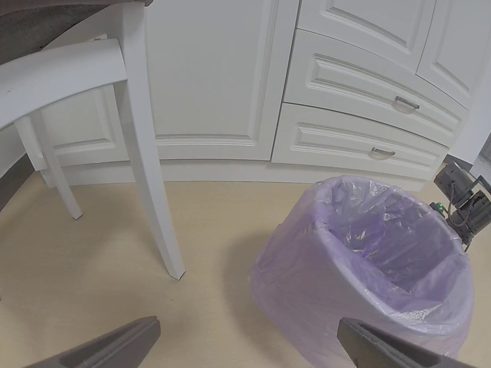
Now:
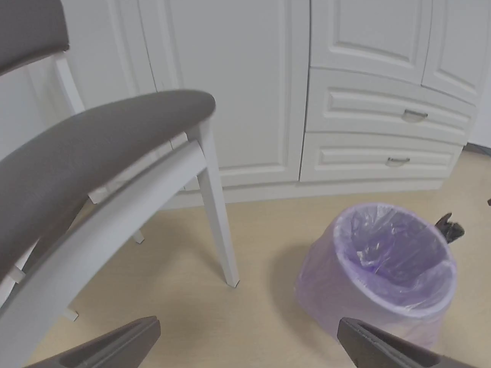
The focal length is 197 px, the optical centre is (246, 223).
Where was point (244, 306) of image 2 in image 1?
[187, 305]
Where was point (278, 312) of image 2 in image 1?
[231, 315]
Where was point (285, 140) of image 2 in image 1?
[259, 109]
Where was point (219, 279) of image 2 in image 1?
[161, 267]
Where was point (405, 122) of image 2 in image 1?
[395, 110]
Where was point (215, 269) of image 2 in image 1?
[157, 255]
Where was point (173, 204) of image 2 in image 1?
[122, 177]
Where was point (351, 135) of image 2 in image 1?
[334, 115]
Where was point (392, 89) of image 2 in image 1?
[385, 70]
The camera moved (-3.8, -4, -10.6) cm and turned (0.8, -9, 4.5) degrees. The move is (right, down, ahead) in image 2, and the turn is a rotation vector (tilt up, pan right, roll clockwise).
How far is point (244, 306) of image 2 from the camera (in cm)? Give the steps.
Match in image 1: (187, 305)
Lens distortion: too large to triangulate
Depth ≈ 46.4 cm
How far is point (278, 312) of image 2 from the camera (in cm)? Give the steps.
Match in image 1: (231, 315)
Lens distortion: too large to triangulate
Depth ≈ 44.8 cm
